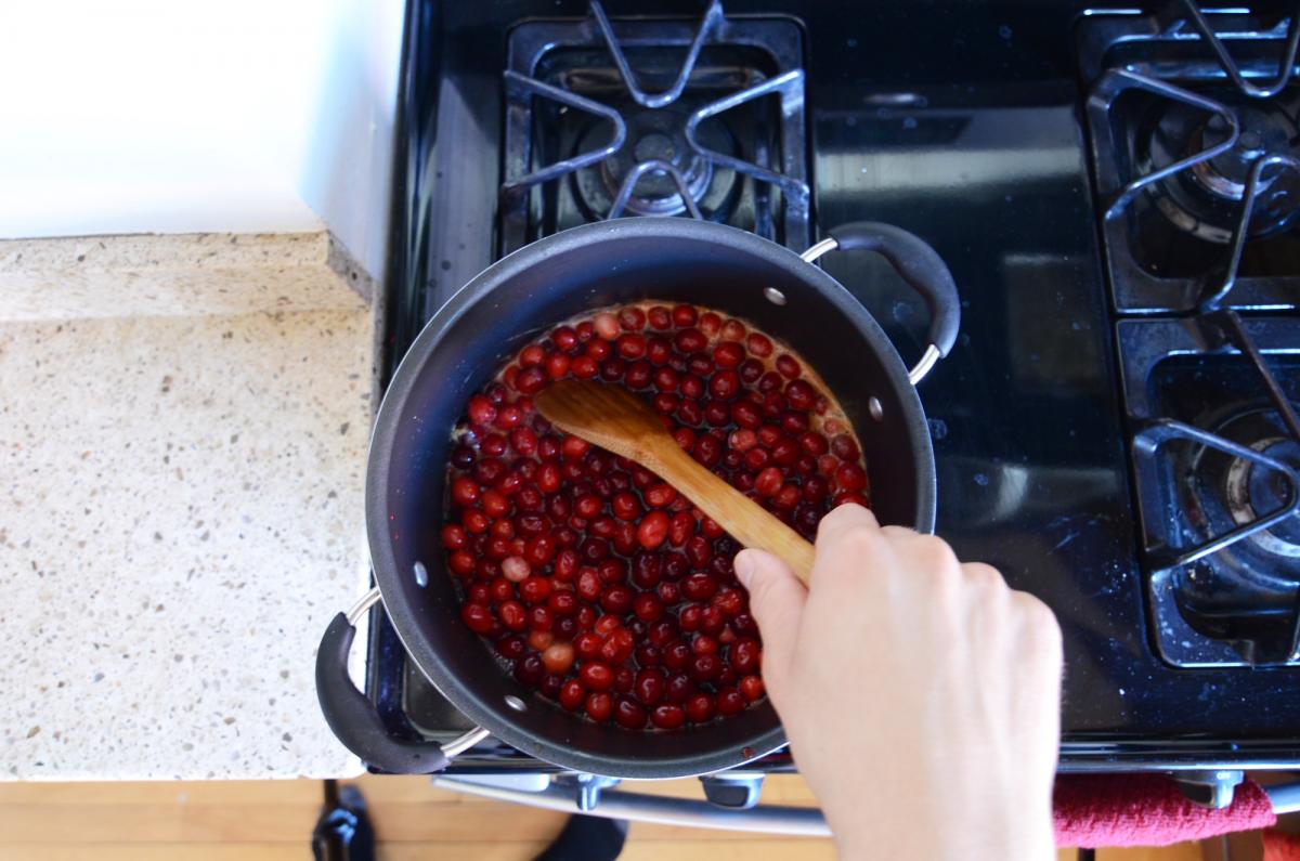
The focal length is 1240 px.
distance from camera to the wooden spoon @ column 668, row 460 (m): 0.64
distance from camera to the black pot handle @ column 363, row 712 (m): 0.56
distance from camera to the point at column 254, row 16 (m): 0.55
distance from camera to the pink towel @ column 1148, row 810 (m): 0.67
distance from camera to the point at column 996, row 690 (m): 0.46
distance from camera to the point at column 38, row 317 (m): 0.68
